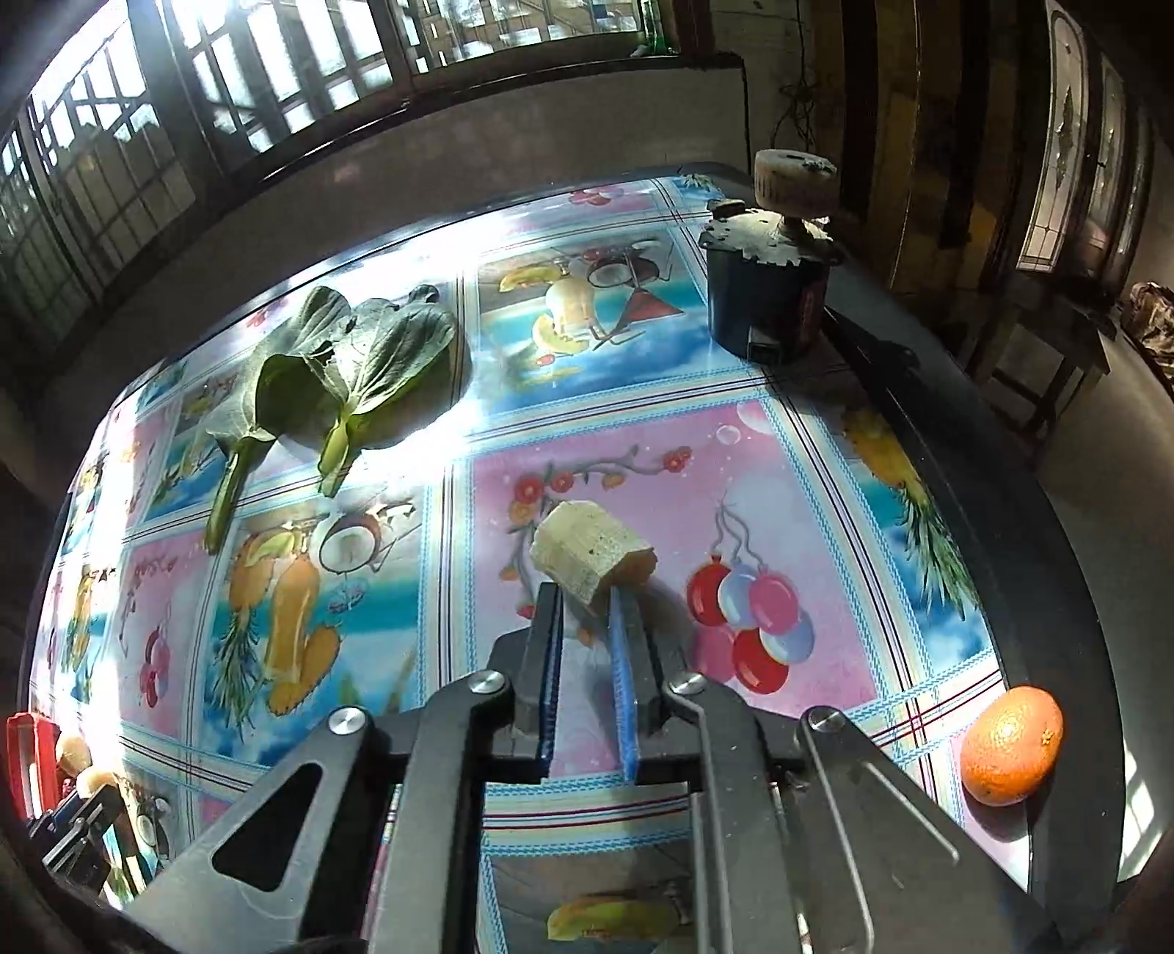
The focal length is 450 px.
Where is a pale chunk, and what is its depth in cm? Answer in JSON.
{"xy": [580, 548], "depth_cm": 11.6}
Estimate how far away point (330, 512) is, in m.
0.186
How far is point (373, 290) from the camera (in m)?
0.272
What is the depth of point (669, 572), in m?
0.145
